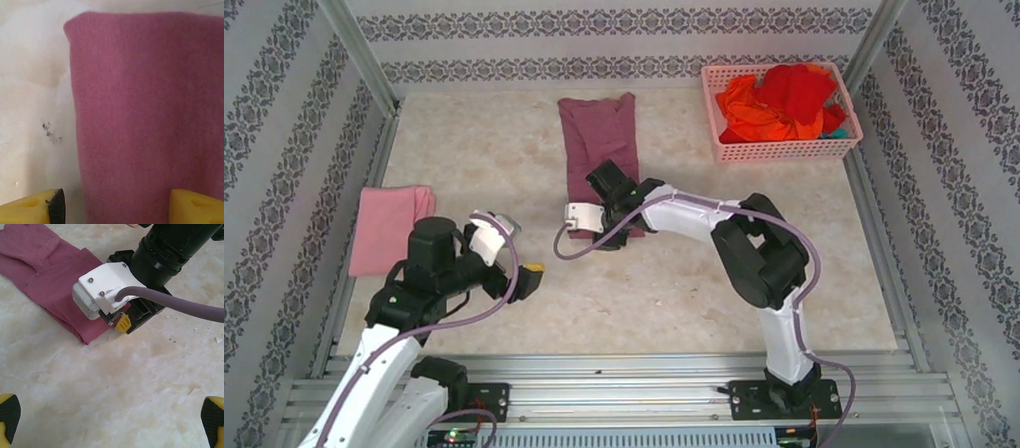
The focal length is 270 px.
Question: Camera distance of the mauve t-shirt at 205,125? (in centimeters) Roughly is fine.
Answer: 10 cm

Question: What's the vertical misalignment between the gripper heading and the mauve t-shirt at 205,125, seen in the wrist cam? (in centimeters) Roughly is fine.
Answer: up by 2 cm

Question: Give the lateral move that would center the gripper on the mauve t-shirt at 205,125. (in centimeters) Roughly is fine.
Answer: right by 3 cm

